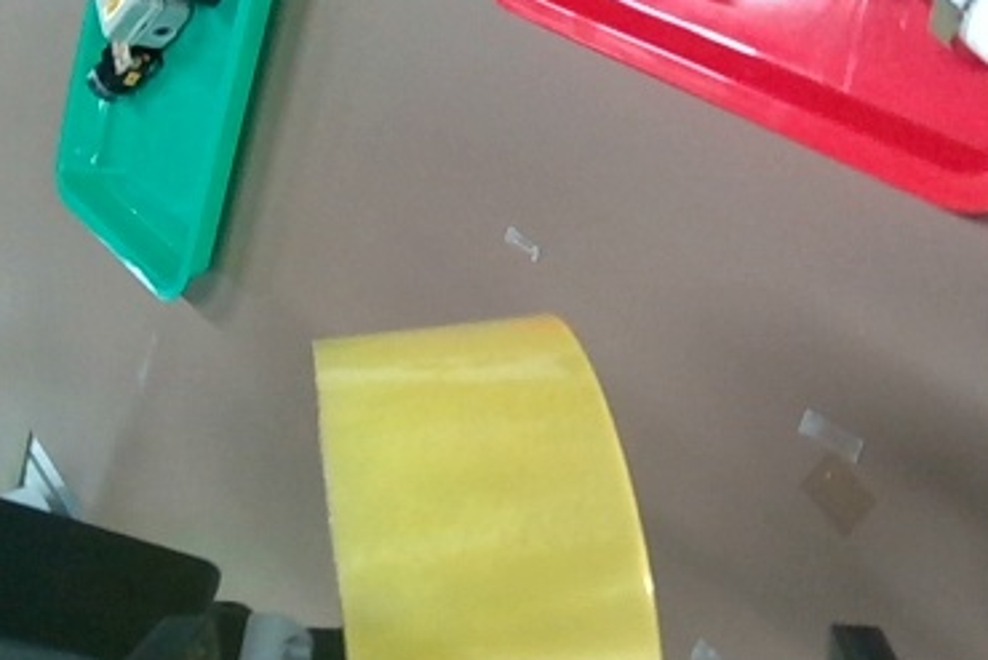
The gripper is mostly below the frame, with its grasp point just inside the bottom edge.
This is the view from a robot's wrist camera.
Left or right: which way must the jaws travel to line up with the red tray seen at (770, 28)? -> right
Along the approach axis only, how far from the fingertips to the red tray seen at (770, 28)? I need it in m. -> 0.326
